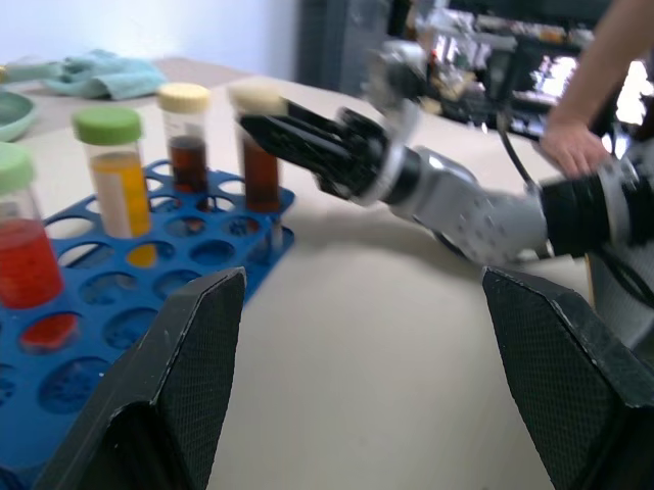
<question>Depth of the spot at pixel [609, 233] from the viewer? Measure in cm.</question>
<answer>28.3 cm</answer>
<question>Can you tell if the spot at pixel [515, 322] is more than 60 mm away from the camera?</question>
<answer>yes</answer>
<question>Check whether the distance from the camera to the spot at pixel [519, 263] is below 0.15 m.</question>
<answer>no</answer>
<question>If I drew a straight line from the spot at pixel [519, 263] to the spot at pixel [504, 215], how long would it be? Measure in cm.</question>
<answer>7.2 cm</answer>
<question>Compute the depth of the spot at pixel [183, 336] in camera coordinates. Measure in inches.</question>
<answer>2.6 in</answer>
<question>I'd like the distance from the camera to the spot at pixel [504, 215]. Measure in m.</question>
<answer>0.299 m</answer>
